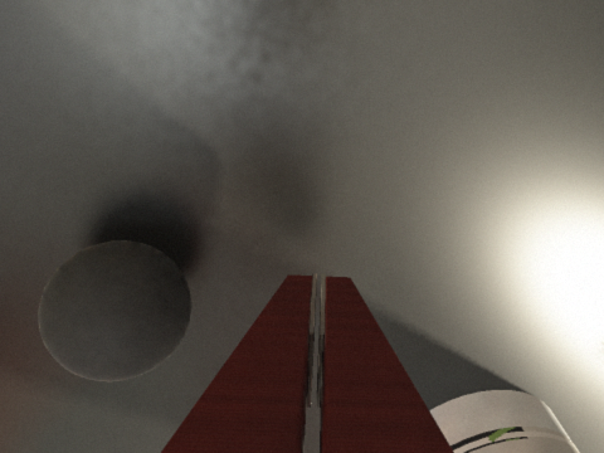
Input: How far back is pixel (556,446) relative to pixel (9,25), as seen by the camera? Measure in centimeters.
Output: 4.9
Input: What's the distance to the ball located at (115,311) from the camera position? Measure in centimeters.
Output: 8.9
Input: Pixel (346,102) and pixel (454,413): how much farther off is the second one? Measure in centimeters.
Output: 5.0
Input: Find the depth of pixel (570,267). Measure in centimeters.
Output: 13.0
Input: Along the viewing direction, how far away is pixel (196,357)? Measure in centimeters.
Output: 13.4
